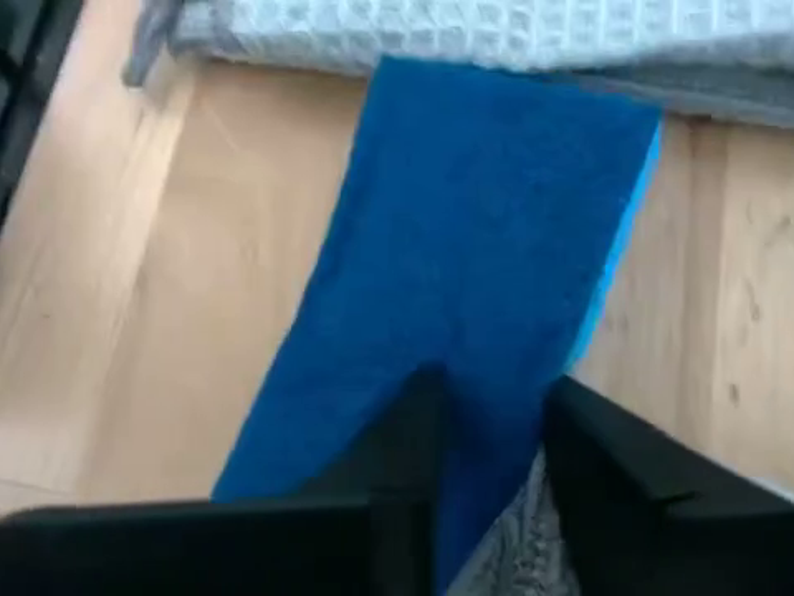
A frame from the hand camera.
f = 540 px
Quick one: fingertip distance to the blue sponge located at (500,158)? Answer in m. 0.046
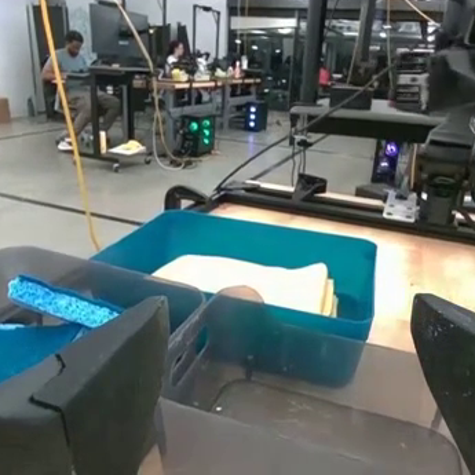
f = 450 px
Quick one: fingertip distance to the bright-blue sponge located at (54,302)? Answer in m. 0.233
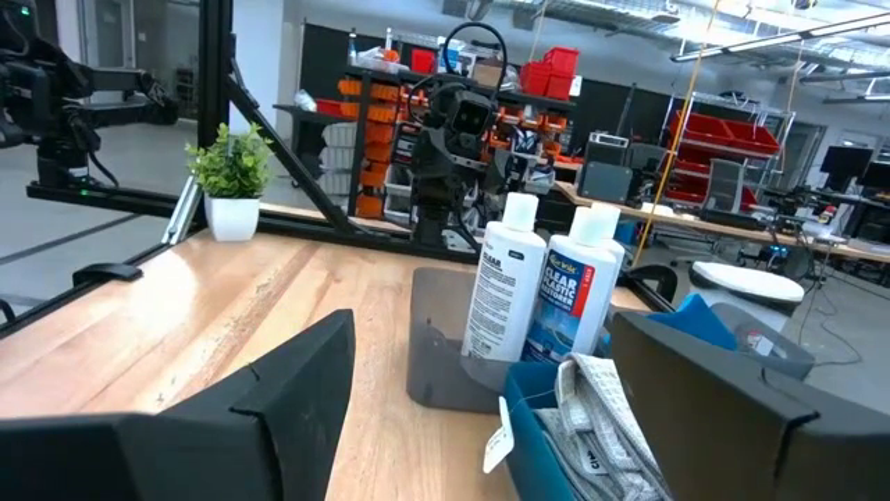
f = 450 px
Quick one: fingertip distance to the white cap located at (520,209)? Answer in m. 0.278
